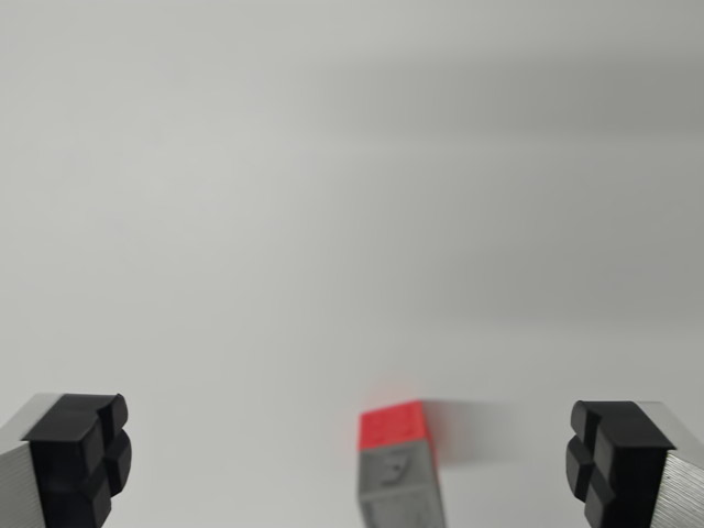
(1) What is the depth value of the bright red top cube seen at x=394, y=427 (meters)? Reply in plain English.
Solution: In camera coordinates, the bright red top cube seen at x=394, y=427 has a depth of 0.45m.
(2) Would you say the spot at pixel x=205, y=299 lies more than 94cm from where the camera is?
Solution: No
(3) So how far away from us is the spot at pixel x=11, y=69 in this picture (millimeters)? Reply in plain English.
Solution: From the viewpoint of this photo, the spot at pixel x=11, y=69 is 418mm away.
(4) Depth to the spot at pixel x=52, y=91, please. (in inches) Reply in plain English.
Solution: The depth of the spot at pixel x=52, y=91 is 17in.
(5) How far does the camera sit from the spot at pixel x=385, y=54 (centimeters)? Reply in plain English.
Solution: From the lens, the spot at pixel x=385, y=54 is about 40cm away.
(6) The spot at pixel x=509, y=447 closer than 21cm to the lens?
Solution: No
